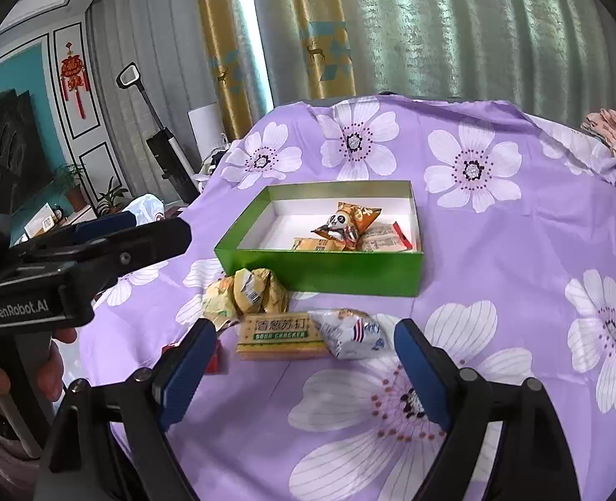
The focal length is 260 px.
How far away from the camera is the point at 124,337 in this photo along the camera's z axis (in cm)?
30.2

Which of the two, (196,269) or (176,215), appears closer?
(196,269)

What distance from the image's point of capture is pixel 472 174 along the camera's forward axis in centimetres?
46.2

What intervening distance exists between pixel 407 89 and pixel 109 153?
2.449 meters

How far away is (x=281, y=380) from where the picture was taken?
0.240m

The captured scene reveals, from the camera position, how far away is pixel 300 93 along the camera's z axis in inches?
40.08

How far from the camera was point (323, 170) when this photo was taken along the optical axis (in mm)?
674

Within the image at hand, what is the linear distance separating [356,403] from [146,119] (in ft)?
6.828

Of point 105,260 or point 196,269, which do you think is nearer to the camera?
point 105,260

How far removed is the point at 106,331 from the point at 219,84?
127.4 cm

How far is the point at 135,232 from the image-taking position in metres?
0.089

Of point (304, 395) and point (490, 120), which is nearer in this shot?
point (304, 395)

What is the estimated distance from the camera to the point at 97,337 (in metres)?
0.307

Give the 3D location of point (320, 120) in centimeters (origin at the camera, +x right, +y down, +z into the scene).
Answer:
(3.0, -32.3, 58.4)

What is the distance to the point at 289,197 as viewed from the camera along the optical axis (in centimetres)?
48.1

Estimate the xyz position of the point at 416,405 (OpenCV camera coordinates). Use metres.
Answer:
(0.100, 0.143, 0.189)

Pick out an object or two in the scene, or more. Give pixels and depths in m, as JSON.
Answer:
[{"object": "green box", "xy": [319, 268], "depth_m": 0.306}, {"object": "foil bag", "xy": [350, 331], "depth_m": 0.221}]

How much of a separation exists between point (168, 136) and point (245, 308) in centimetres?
134.5
